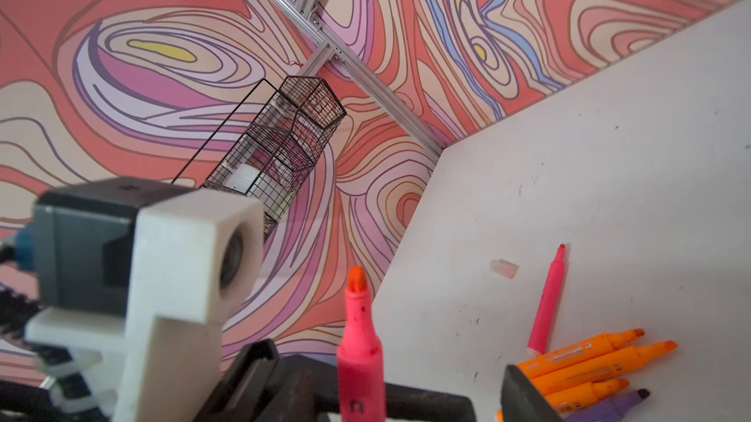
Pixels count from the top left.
Input: A curtain drawn sideways across the camera's view hides the purple pen at 593,419 sooner than the pink pen at 360,351. Was it drawn from the right or left?
[a] left [b] right
Output: b
Input: From the viewpoint of someone facing the lens, which side is the pink pen at 360,351 on when compared to the purple pen at 593,419, left or right?
[a] right [b] left
Output: a
